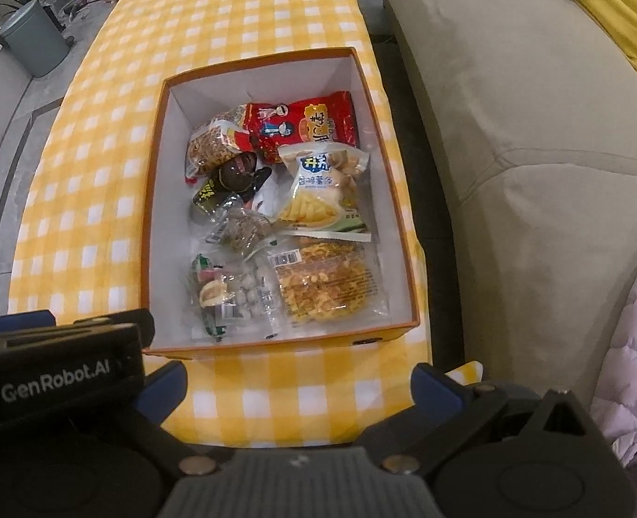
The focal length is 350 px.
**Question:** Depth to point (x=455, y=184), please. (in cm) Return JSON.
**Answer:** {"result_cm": 56.9}

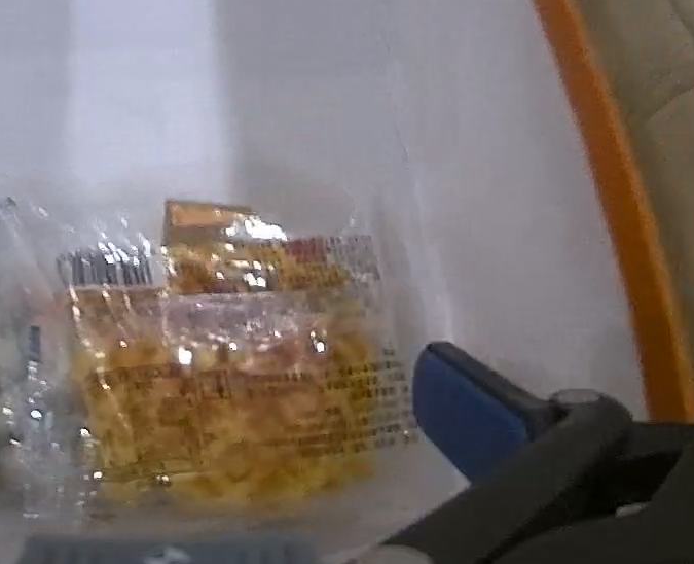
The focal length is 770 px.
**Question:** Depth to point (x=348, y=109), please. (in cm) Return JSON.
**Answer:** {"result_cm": 26.4}

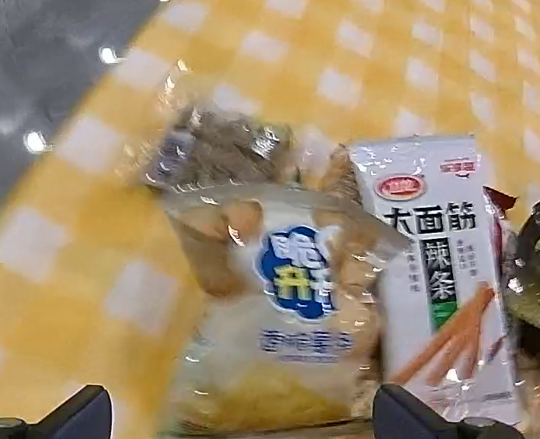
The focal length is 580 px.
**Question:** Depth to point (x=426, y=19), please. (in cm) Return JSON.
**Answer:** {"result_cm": 44.9}

